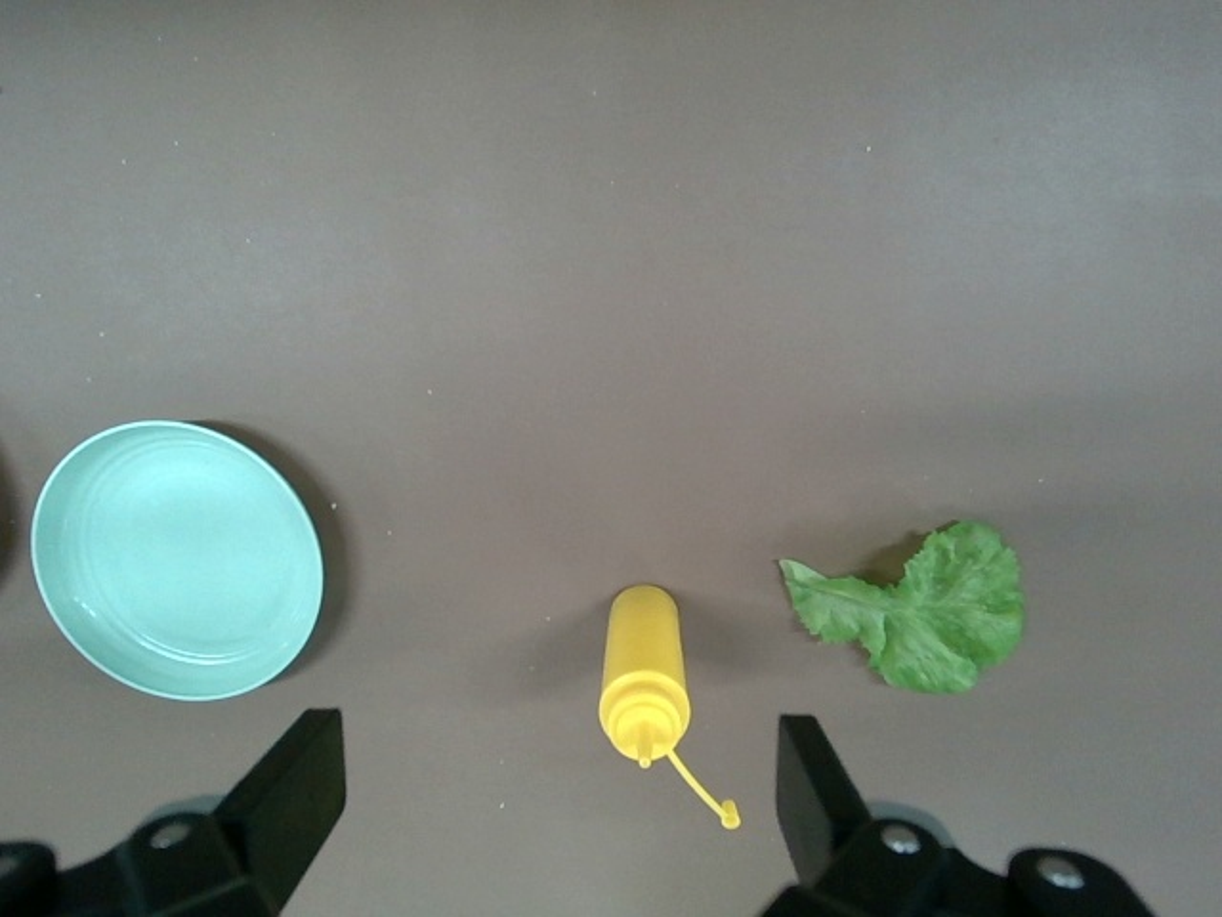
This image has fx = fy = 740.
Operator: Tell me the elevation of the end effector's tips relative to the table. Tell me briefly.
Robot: The fingertips are 339 millimetres off the table.
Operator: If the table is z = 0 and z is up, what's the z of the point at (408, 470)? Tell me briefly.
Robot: Measured up from the table, the point at (408, 470) is at 0 millimetres.
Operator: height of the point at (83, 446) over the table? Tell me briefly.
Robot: The point at (83, 446) is 26 millimetres above the table.
